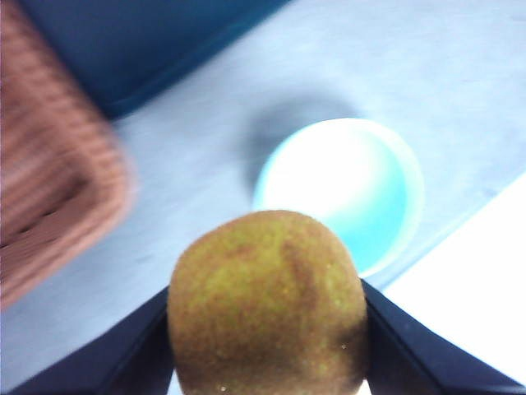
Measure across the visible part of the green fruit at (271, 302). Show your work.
Real size: about 4.8 cm
Opposite edges: (168, 302), (365, 302)
Size in the image = 365 - 168 = 197 px
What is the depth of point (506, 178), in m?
0.365
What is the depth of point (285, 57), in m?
0.313
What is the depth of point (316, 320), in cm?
8.0
